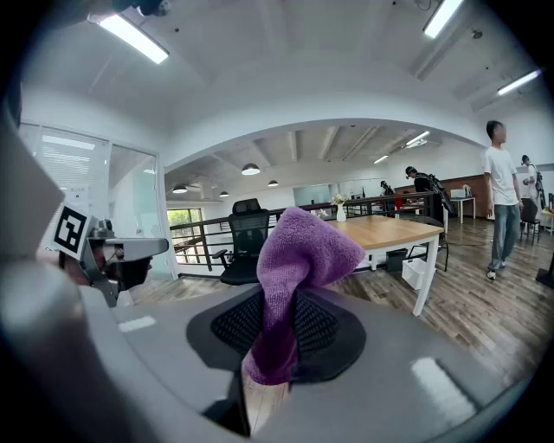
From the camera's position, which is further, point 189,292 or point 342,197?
point 189,292

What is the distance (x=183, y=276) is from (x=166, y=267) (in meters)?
0.374

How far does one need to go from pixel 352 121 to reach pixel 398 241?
6.069ft

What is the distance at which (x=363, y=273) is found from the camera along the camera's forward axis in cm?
160.3

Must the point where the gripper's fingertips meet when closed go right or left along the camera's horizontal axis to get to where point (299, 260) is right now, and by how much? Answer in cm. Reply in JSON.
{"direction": "right", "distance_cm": 2.3}

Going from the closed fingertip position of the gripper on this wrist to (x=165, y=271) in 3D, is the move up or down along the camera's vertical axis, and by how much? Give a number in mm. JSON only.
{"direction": "down", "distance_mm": 973}

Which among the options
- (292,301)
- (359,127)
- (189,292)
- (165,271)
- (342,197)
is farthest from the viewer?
(359,127)

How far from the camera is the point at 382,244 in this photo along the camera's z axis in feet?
1.997

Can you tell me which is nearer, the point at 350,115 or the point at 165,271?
the point at 350,115

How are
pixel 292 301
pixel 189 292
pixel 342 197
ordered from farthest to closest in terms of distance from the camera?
pixel 189 292 > pixel 342 197 > pixel 292 301

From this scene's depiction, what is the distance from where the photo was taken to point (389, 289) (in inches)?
44.81

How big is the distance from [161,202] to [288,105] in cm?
270.8

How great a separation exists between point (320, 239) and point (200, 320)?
3.55 inches

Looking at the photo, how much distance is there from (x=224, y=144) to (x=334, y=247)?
7.599 feet

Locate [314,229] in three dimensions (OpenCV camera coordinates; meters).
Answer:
(0.027, 0.009, 0.097)

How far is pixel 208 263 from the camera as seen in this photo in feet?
6.775

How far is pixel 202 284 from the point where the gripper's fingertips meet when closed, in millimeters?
2373

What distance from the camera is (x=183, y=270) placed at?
214.2 cm

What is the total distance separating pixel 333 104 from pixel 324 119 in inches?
13.92

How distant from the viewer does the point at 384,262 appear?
64.74 inches

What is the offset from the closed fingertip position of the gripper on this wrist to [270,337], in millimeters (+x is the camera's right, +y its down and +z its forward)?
(0, 46, -20)

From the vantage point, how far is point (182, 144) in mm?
1932

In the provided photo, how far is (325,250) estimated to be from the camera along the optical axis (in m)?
0.095

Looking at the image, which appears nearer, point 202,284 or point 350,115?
point 350,115

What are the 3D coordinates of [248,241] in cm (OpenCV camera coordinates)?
(-37.3, 28.5, 153.2)

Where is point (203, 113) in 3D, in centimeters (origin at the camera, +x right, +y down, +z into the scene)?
(-139.1, -193.8, 183.0)

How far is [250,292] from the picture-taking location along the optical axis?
0.082 m
